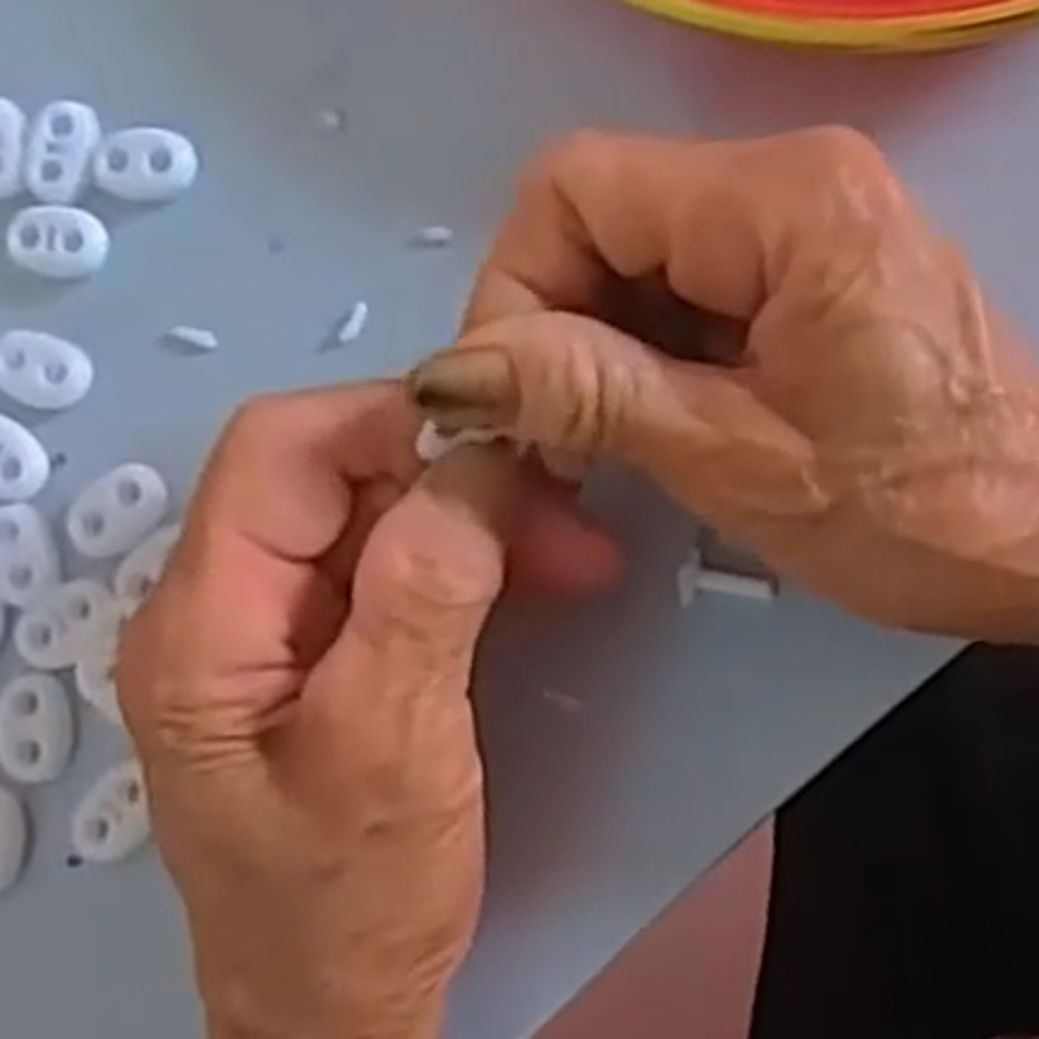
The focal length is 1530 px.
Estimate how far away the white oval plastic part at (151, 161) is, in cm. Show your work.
Opposite edges: (91, 165), (198, 165)
True size ≈ 2.3 cm
Size in pixels = 198 − 91 = 107 px
Depth = focal length × true size ÷ size in pixels = 1530 × 2.3 ÷ 107 = 32.9 cm
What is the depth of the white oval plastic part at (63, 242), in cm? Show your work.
Opposite edges: (5, 242), (109, 242)
True size ≈ 2.3 cm
Size in pixels = 109 − 5 = 104 px
Depth = focal length × true size ÷ size in pixels = 1530 × 2.3 ÷ 104 = 33.8 cm
